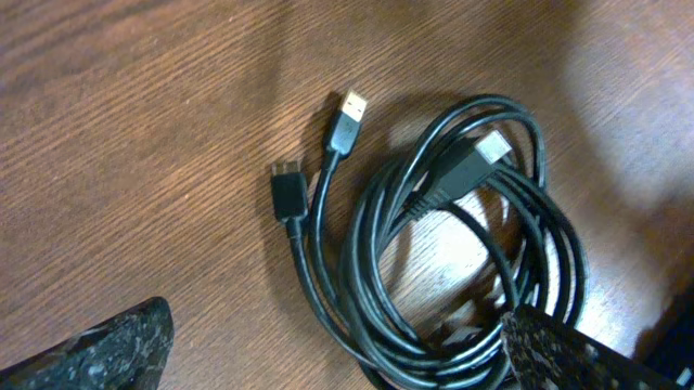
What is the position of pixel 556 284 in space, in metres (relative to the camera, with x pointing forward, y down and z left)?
(0.206, 0.052, -0.123)

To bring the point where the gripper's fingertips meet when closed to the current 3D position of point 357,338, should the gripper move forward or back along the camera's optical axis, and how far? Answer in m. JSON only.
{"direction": "forward", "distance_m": 0.049}

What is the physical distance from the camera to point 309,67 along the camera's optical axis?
0.168 m

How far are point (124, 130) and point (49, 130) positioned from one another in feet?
0.086

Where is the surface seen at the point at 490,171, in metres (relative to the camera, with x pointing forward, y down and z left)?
(0.150, -0.010, -0.061)

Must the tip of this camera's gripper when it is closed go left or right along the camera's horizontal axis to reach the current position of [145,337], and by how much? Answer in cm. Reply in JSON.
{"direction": "left", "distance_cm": 4.6}

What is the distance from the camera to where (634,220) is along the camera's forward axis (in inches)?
9.05

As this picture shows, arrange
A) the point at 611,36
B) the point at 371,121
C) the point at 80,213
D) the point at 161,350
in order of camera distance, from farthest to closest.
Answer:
the point at 611,36
the point at 371,121
the point at 80,213
the point at 161,350

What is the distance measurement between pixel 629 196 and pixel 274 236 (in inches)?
9.02

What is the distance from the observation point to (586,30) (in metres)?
0.219

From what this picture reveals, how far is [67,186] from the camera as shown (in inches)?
5.49

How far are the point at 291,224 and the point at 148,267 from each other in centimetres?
6.2

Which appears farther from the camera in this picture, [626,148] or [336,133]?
[626,148]

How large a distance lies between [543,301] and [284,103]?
16.3 centimetres

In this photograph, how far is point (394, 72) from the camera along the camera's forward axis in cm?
18.1

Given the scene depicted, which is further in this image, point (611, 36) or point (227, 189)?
point (611, 36)

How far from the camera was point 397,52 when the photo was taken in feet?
0.595

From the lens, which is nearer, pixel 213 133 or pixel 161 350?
pixel 161 350

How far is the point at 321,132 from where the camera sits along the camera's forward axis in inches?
6.68

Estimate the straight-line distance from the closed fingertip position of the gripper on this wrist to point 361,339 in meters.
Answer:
0.055

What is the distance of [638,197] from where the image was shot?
0.758 ft

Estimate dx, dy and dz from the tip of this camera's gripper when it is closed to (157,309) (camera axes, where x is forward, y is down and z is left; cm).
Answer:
(-0.8, -0.5, 4.6)

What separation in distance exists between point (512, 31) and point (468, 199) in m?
0.102

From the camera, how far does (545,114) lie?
0.209 metres

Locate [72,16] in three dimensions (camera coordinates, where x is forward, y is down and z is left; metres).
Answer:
(0.141, -0.072, 0.111)

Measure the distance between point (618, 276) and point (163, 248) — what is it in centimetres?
26.6

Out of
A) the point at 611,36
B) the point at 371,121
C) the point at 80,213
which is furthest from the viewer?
the point at 611,36
